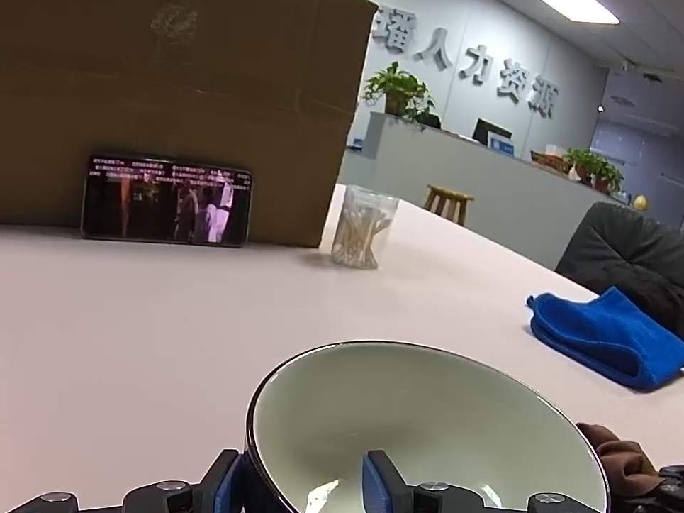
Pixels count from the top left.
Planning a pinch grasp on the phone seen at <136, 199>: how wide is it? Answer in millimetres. 78 mm
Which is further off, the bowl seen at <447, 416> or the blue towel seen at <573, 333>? The blue towel
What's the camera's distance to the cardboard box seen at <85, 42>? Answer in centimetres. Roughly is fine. 39 cm
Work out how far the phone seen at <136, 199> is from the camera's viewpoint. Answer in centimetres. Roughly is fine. 46 cm
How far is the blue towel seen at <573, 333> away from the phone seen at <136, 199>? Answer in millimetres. 445 mm
